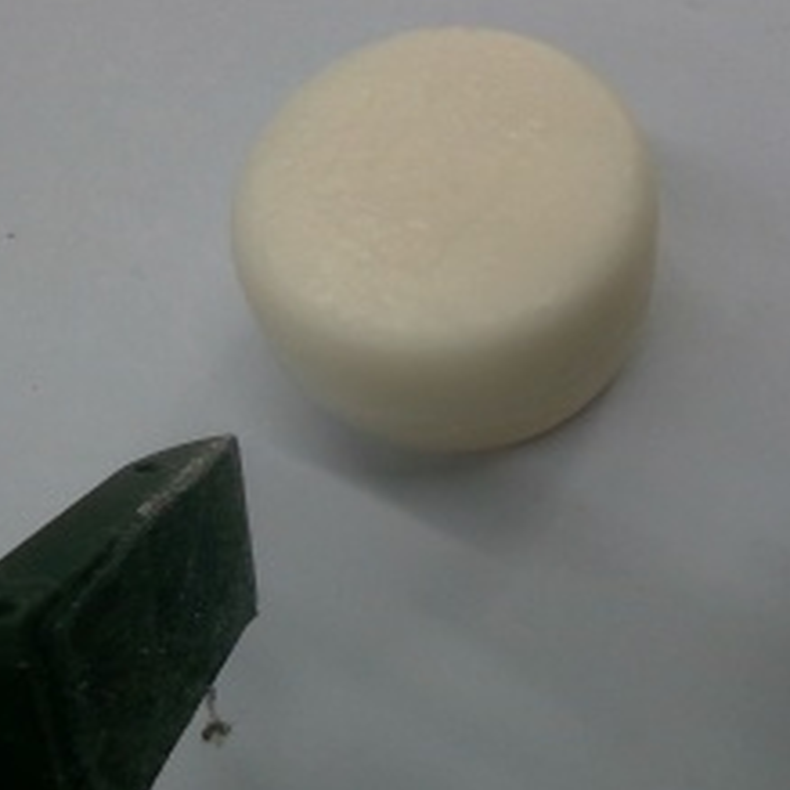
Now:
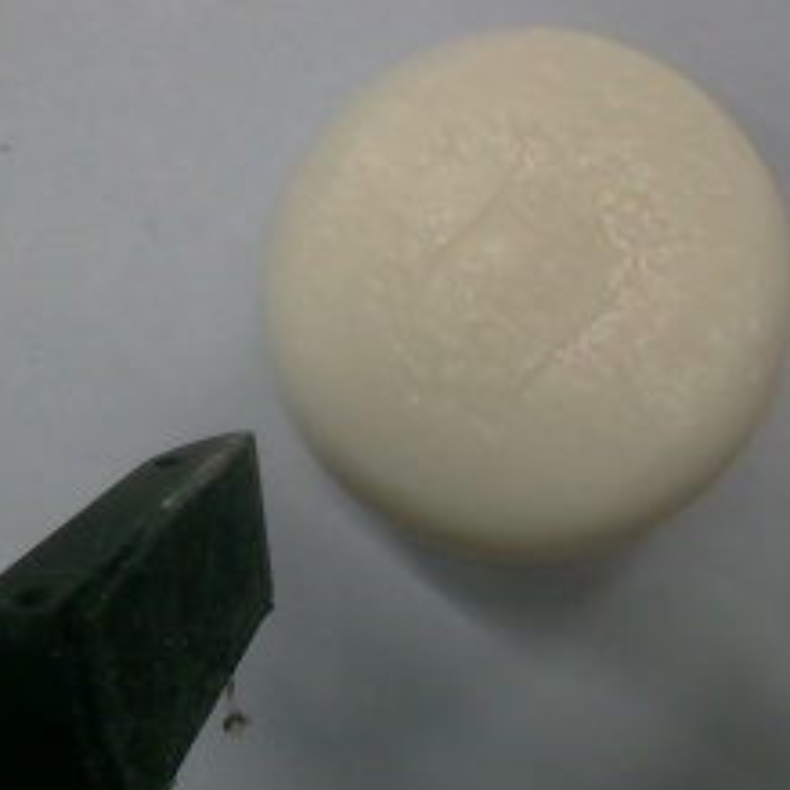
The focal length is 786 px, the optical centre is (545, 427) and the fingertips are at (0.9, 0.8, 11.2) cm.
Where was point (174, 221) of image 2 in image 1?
[157, 265]
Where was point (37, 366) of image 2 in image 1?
[37, 393]
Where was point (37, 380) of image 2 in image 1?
[37, 404]
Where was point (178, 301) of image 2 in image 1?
[162, 323]
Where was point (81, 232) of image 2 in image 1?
[76, 285]
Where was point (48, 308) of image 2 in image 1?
[47, 346]
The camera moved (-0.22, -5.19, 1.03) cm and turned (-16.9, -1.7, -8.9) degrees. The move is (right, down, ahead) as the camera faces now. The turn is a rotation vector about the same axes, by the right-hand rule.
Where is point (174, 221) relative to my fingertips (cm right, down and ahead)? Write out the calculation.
Match in image 1: (157, 265)
Lens distortion: small
With the camera's turn undone = (157, 265) rotated by (16.9, 1.7, 8.9) degrees = (191, -62)
Parallax in y = -62 - 221 = -283 px
Pixels from centre = -62 - 427 = -489 px
Depth = (focal length · move down - pixels from centre · move ahead) / parallax = (786 · (-5.19) - (-489) · 1.03) / (-283) = (-4079.34 - (-503.67)) / (-283) = -3575.67 / (-283) = 12.6 cm
Right of the camera = (x - centre x) · depth / focal length = (174 - 545) · 12.6 / 786 = -5.9 cm
Down from the camera = (y - centre y) · depth / focal length = (221 - 427) · 12.6 / 786 = -3.3 cm
Offset = (right, down, depth) - fingertips = (-5.9, -3.3, 12.6) - (0.9, 0.8, 11.2) = (-6.8, -4.1, 1.4) cm
Would the fingertips close on that exact spot? no
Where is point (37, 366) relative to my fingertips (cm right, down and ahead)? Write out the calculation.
Match in image 1: (37, 393)
Lens distortion: small
With the camera's turn undone = (37, 393) rotated by (16.9, 1.7, 8.9) degrees = (64, 71)
Parallax in y = 71 - 366 = -295 px
Pixels from centre = 71 - 427 = -356 px
Depth = (focal length · move down - pixels from centre · move ahead) / parallax = (786 · (-5.19) - (-356) · 1.03) / (-295) = (-4079.34 - (-366.68)) / (-295) = -3712.66 / (-295) = 12.6 cm
Right of the camera = (x - centre x) · depth / focal length = (37 - 545) · 12.6 / 786 = -8.1 cm
Down from the camera = (y - centre y) · depth / focal length = (366 - 427) · 12.6 / 786 = -1.0 cm
Offset = (right, down, depth) - fingertips = (-8.1, -1.0, 12.6) - (0.9, 0.8, 11.2) = (-9.0, -1.8, 1.4) cm
Would the fingertips close on that exact spot? no
